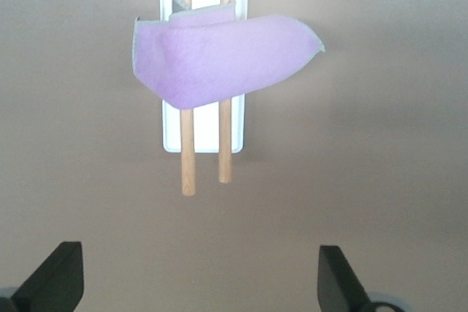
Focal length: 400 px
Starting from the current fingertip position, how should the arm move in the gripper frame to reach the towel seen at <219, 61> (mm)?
Right by 2 mm, up by 95 mm and forward by 224 mm.

